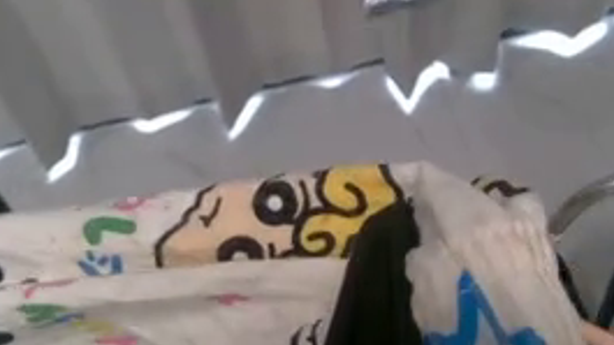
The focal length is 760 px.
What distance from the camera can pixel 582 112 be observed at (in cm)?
160.2

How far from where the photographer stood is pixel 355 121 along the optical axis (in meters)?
1.647

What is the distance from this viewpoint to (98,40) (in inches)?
56.64

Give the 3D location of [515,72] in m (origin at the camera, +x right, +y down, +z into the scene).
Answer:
(0.461, -0.217, 1.674)

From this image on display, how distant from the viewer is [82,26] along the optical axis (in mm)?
1410

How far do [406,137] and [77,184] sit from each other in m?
0.698

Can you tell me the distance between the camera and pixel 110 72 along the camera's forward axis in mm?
1504

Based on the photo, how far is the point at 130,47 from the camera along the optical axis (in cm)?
146.4

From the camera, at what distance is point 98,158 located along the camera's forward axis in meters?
1.645

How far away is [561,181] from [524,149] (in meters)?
0.111

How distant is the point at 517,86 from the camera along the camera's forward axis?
1.659 m

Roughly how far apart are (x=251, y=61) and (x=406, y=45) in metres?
0.315

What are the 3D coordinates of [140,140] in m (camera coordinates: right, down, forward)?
(-0.357, -0.065, 1.663)

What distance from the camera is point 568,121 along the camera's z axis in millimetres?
1594

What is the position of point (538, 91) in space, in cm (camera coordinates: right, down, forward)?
(50.6, -17.4, 164.5)
